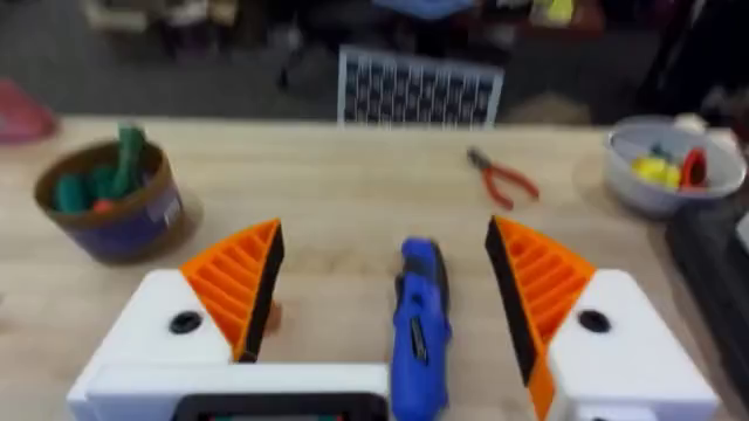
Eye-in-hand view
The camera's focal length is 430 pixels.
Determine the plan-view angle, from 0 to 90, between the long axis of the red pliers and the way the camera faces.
Approx. 24°.
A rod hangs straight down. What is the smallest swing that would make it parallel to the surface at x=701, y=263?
Approx. 5°.
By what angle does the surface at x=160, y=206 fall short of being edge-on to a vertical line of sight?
Approx. 4°.
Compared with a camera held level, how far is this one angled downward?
Approx. 44°.
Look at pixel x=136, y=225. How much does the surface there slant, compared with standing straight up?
Approx. 4°.
